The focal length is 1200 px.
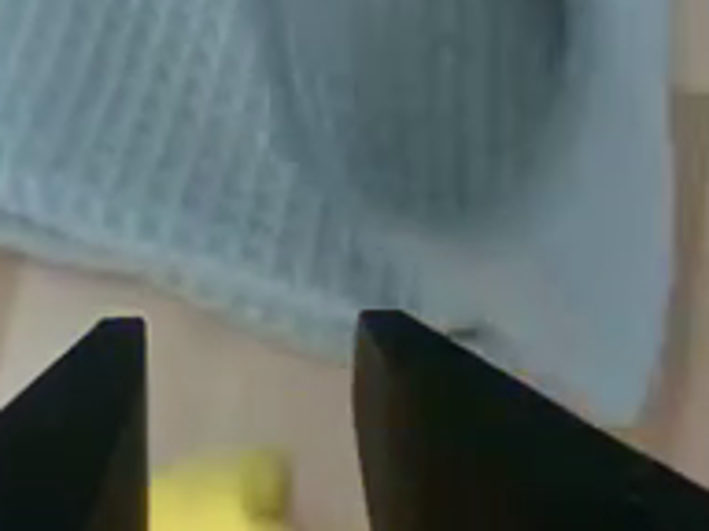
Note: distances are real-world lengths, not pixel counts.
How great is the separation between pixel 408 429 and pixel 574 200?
12.4 cm

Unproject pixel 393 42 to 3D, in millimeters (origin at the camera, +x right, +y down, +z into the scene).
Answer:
(6, -40, 213)

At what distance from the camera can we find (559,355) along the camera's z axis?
21.5 centimetres

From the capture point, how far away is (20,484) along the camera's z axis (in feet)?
0.231

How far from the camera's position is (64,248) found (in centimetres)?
23.8

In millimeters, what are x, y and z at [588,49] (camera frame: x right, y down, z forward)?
(39, -37, 213)

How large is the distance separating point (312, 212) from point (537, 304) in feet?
0.165

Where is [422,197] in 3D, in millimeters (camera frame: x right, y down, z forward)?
(11, -12, 213)

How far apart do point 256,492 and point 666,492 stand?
15.6 centimetres

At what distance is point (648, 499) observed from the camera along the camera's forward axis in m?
0.075

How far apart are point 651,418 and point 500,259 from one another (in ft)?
0.174

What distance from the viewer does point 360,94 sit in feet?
0.703

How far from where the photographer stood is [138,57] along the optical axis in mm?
244

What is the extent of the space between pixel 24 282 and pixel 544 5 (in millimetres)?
117

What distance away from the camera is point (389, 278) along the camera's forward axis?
0.742 ft

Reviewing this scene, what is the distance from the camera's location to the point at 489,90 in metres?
0.212

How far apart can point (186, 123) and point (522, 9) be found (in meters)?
0.070

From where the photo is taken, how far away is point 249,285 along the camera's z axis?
236mm
